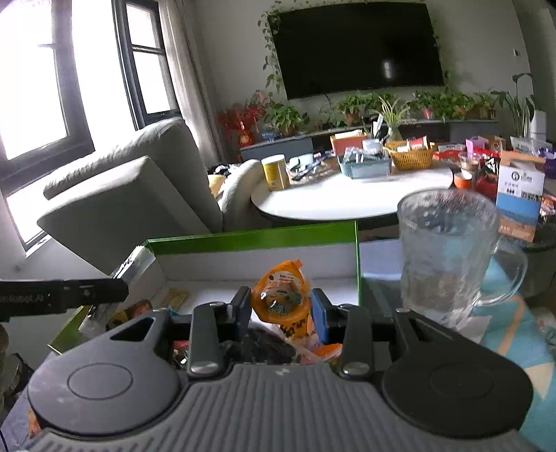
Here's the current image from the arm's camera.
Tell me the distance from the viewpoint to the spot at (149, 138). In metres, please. 0.524m
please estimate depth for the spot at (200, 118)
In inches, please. 81.6in
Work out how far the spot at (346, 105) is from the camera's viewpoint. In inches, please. 81.2in
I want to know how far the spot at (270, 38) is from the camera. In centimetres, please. 192.3cm
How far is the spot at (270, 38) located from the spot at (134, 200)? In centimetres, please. 225.3cm
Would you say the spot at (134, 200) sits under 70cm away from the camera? yes
